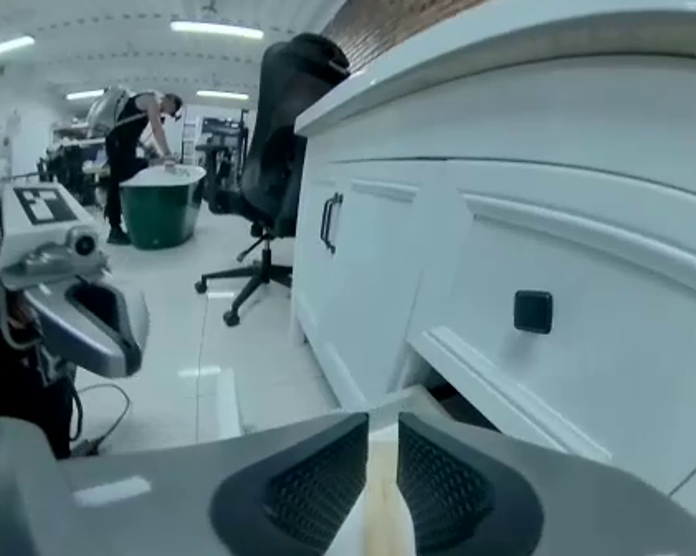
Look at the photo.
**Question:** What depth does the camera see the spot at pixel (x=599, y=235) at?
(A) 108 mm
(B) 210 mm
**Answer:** A

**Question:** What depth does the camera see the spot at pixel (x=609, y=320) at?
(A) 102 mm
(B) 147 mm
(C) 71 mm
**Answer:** A

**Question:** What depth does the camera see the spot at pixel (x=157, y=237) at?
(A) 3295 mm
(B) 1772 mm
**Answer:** B

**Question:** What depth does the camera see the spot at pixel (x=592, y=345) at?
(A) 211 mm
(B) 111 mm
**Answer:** B

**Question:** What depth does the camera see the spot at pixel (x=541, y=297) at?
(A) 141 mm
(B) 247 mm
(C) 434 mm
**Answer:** A

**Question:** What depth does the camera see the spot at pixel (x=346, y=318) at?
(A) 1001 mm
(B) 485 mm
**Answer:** B

